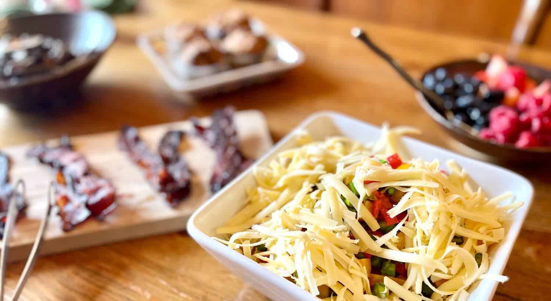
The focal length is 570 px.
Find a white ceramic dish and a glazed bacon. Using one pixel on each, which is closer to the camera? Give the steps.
White ceramic dish: pixel (226, 78), depth ≈ 72.8 cm
Glazed bacon: pixel (75, 184), depth ≈ 57.7 cm
Depths: 57.7 < 72.8
Closer to the camera: glazed bacon
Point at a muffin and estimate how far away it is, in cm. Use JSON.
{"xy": [199, 59], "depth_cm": 74.4}
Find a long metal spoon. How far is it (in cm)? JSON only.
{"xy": [413, 81], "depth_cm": 63.5}
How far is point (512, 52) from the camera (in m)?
0.85
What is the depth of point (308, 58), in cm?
84.2
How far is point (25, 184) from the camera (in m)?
0.58
